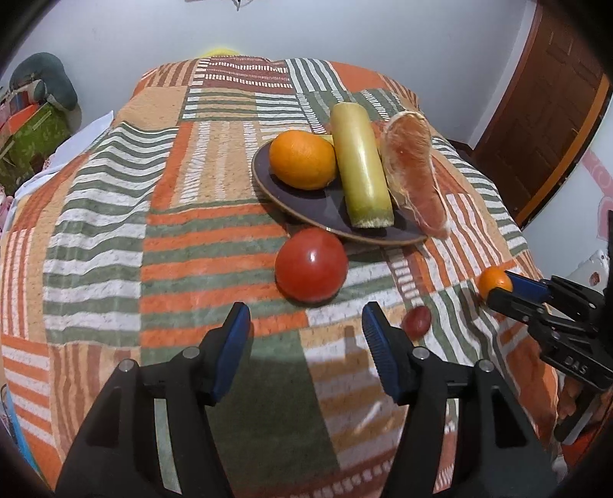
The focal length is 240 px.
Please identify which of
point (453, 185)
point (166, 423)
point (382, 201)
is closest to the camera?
point (166, 423)

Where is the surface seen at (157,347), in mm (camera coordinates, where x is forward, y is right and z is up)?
(121, -98, -66)

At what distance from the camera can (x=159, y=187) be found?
18.7cm

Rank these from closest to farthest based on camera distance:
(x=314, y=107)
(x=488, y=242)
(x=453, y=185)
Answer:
(x=488, y=242) < (x=453, y=185) < (x=314, y=107)

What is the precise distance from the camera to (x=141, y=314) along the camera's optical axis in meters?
0.129

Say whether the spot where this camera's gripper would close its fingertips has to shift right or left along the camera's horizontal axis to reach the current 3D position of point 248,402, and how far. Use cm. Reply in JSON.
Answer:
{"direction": "left", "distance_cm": 3.4}

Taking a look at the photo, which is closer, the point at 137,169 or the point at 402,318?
the point at 402,318

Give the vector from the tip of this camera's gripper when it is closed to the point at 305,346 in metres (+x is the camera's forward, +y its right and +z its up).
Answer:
(0.010, -0.001, -0.028)

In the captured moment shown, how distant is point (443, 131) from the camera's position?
1.557 m

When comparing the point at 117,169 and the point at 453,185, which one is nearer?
the point at 117,169

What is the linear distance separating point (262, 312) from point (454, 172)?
343 millimetres

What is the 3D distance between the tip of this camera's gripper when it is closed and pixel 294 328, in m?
0.026

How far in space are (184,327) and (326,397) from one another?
101 millimetres

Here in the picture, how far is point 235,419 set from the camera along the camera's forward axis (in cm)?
10.5

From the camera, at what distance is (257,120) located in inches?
12.38

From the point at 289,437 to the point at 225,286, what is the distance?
107mm

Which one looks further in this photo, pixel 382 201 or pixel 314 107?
pixel 314 107

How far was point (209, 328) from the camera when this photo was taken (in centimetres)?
13.6

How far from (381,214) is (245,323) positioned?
0.120m

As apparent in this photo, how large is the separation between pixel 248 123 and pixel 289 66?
0.256 metres

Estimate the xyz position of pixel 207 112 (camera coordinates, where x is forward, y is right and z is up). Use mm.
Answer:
(295, -153, 207)

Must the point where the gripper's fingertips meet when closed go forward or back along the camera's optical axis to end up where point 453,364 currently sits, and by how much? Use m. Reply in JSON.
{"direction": "back", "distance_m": 0.066}

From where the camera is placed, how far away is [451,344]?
15.3 cm

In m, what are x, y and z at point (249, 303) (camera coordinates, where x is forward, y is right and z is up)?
(0.151, -0.039, -0.037)

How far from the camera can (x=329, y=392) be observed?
0.405 feet

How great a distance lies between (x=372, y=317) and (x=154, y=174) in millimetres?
242

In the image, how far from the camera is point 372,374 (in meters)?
0.133
